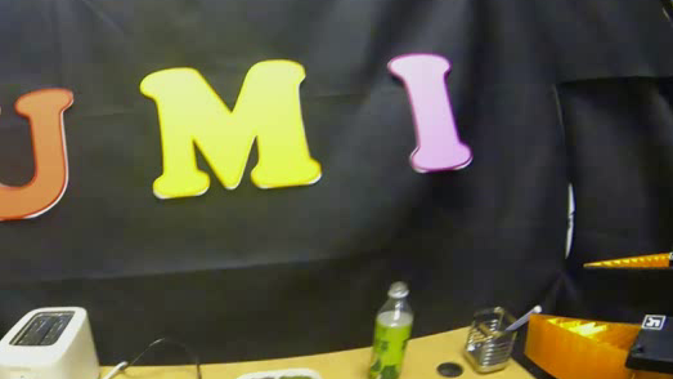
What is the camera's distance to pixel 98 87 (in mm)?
690

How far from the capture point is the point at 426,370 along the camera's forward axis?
26.14 inches

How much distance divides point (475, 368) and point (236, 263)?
20.39 inches

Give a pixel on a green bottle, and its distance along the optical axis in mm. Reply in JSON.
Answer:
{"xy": [390, 337], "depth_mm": 603}

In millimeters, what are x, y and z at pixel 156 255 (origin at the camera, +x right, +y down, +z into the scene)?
(-337, 144, 713)

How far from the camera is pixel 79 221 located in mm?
662

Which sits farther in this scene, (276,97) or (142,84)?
(276,97)

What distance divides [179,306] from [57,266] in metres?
0.262

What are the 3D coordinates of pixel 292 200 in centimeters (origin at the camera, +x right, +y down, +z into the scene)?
(-8.7, 2.5, 81.8)

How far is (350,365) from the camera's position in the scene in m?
0.688

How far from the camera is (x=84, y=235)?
0.663 metres

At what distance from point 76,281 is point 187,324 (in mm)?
244

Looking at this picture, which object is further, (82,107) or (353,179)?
(353,179)

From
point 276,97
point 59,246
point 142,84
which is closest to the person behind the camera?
point 59,246

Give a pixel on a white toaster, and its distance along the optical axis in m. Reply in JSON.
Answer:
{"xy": [44, 364], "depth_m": 0.396}

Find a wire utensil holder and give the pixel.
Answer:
[489,340]

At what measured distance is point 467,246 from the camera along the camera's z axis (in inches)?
37.14

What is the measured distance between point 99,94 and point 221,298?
0.524 meters

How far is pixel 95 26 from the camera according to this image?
0.684 meters

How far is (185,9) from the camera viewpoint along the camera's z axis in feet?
2.453
